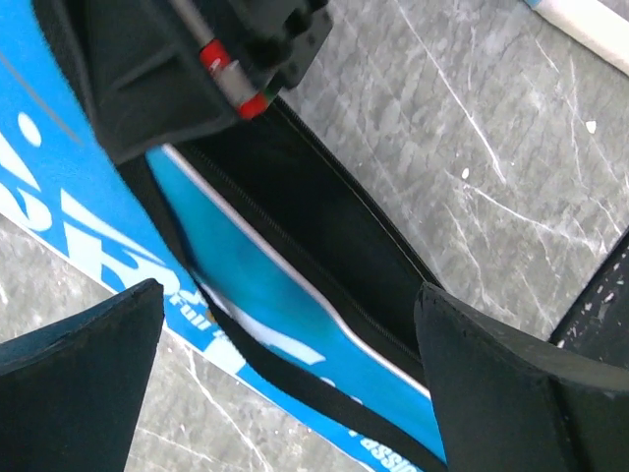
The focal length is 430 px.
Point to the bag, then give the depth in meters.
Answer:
(284, 295), 0.309 meters

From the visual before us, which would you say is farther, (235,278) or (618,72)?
(618,72)

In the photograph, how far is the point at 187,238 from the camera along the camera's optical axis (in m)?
0.30

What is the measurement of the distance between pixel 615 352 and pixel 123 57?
401mm

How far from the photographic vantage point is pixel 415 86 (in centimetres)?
32.2

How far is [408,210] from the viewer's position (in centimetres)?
32.8

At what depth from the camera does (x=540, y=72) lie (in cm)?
32.8

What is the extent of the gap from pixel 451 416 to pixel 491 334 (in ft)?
0.10

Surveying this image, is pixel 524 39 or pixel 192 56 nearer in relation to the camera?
pixel 192 56

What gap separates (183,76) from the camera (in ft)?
0.40

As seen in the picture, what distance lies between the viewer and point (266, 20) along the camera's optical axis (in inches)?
3.74

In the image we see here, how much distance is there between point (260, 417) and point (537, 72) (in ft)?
1.12

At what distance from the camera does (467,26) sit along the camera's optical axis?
32.2 cm

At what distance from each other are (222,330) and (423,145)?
206 millimetres

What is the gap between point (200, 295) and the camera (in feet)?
1.03

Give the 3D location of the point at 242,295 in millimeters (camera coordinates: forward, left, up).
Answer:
(311, 53, -44)

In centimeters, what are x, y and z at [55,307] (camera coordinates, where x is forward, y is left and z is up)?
(31.4, 19.5, -5.4)

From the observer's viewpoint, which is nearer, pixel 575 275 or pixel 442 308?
pixel 442 308
